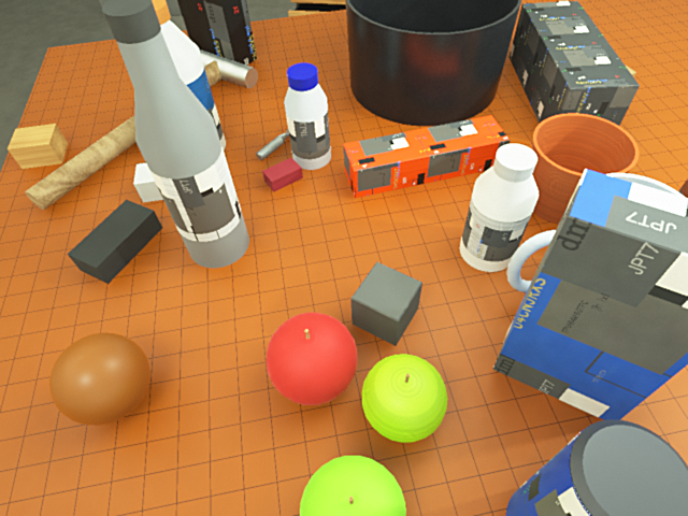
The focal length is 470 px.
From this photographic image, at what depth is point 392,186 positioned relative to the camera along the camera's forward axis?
19.89 inches

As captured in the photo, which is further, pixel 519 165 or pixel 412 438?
pixel 519 165

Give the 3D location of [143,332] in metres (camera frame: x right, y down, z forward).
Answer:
(-0.175, 0.065, 0.414)

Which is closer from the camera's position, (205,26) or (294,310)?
(294,310)

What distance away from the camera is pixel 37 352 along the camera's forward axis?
1.334ft

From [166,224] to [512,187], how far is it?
340 millimetres

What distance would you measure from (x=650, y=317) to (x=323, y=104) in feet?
1.142

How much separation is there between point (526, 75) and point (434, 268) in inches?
12.74

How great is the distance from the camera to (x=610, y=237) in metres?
0.235

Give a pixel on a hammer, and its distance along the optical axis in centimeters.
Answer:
(125, 138), 55.4 centimeters

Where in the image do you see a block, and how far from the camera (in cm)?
(283, 174), 51.0 cm

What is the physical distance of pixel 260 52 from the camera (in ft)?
2.291

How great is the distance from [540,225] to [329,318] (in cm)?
25.1

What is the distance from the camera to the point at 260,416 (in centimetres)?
36.5

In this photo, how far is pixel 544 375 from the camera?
350mm

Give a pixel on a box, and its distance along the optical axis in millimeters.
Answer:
[423, 156], 484 millimeters

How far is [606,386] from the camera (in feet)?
1.057

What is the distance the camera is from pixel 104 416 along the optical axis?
331 millimetres

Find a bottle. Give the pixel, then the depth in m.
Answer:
(307, 117), 0.481 m

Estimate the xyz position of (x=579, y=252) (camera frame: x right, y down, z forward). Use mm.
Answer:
(125, -3, 251)

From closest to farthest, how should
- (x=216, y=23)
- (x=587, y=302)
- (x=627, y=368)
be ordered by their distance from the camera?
(x=587, y=302) → (x=627, y=368) → (x=216, y=23)
